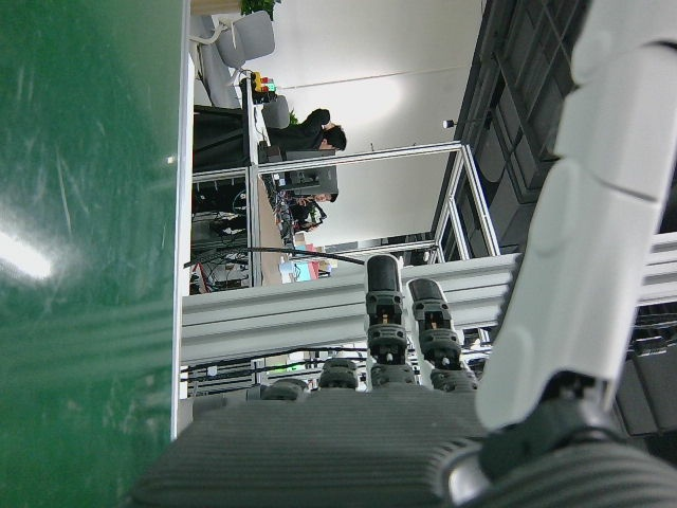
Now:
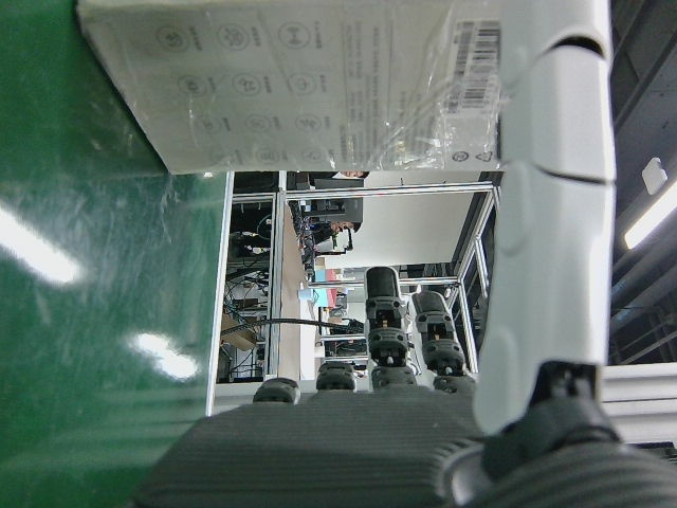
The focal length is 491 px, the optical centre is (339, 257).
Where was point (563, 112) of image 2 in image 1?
moved
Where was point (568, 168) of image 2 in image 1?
moved
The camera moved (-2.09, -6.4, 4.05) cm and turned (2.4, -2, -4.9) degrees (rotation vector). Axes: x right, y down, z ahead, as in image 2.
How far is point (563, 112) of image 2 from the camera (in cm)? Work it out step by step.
Match in image 1: it moved, so can't triangulate
Depth ≈ 7.3 cm
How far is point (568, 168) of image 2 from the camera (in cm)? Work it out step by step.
Match in image 1: it moved, so can't triangulate
Depth ≈ 7.1 cm
